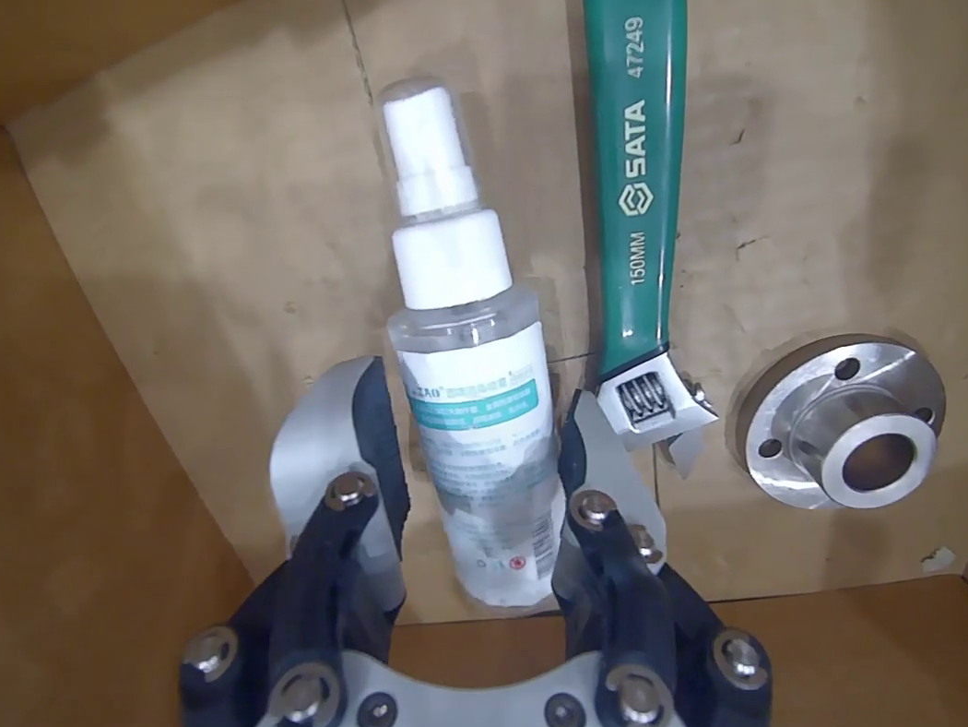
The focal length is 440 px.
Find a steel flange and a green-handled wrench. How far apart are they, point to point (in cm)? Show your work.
Steel flange: at (840, 435), depth: about 10.9 cm
Green-handled wrench: at (640, 186), depth: about 10.0 cm
Offset across the image: about 8.0 cm
Depth offset = 10.9 - 10.0 = 0.9 cm
Distance = sqrt(offset across the image^2 + depth offset^2) = sqrt(8.0^2 + 0.9^2) = 8.1 cm
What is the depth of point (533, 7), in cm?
9.5
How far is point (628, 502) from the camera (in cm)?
9.9
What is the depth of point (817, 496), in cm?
13.3
